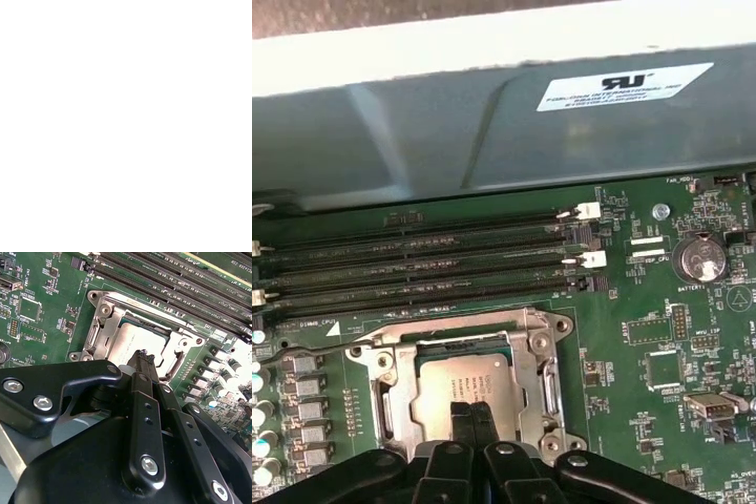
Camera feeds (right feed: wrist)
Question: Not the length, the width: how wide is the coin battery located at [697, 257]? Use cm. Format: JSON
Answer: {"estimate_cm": 2.3}

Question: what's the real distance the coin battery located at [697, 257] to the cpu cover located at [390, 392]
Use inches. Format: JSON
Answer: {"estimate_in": 5.9}

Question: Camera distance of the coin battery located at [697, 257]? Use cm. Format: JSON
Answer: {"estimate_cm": 18.5}

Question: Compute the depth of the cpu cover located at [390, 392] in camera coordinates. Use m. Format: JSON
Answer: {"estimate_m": 0.180}

